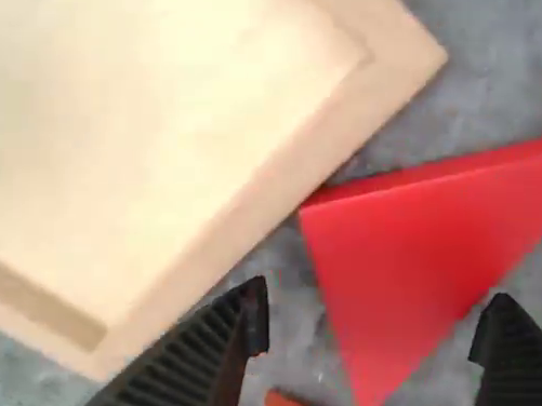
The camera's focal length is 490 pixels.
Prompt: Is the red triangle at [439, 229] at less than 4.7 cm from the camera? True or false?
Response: false

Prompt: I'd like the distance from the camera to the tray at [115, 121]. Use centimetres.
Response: ~11.4 cm

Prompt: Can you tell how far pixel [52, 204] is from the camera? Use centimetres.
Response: ~12.6 cm

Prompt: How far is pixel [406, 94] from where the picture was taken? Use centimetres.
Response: ~9.8 cm

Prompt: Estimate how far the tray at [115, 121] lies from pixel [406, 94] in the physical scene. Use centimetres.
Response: ~6.4 cm

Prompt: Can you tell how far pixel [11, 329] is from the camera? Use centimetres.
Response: ~13.6 cm

